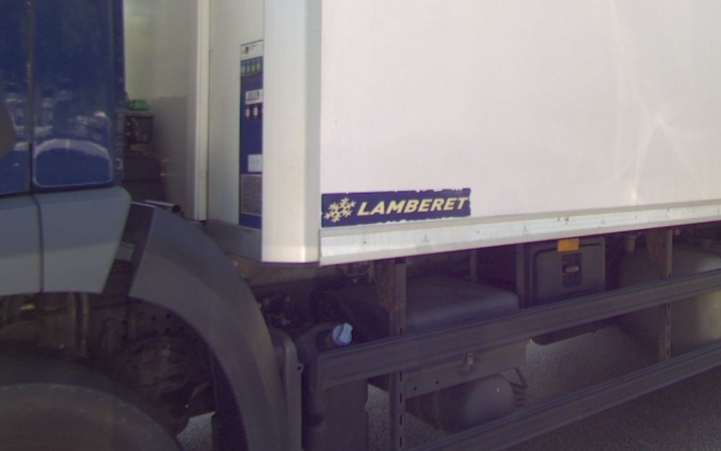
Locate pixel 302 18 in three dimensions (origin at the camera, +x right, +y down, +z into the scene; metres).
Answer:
(-0.17, -0.59, 2.09)

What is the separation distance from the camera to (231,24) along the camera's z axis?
8.05 ft

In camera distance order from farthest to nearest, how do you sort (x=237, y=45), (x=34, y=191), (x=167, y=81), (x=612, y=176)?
1. (x=612, y=176)
2. (x=237, y=45)
3. (x=167, y=81)
4. (x=34, y=191)

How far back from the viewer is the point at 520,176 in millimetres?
2544

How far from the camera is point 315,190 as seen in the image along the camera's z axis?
6.83 ft

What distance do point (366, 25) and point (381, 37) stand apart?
0.06 m

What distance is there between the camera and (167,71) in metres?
1.99

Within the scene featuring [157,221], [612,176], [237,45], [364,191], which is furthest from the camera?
[612,176]

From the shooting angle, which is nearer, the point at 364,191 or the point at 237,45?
the point at 364,191

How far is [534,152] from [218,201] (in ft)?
3.79

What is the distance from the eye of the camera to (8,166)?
1.71 metres

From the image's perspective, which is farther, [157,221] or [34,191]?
[157,221]

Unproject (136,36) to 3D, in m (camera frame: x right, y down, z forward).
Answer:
(-0.57, -0.47, 1.86)

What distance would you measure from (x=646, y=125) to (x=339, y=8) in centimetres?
161

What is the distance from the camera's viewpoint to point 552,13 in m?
2.57

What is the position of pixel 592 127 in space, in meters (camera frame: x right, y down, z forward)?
(0.94, -0.38, 2.75)

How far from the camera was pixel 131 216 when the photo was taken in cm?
260

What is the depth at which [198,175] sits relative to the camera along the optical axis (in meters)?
2.71

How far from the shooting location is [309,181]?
2.11 meters

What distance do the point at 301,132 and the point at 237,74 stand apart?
471mm

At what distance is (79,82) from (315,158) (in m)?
0.64

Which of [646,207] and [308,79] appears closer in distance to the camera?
[308,79]

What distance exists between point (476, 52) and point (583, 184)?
73 centimetres
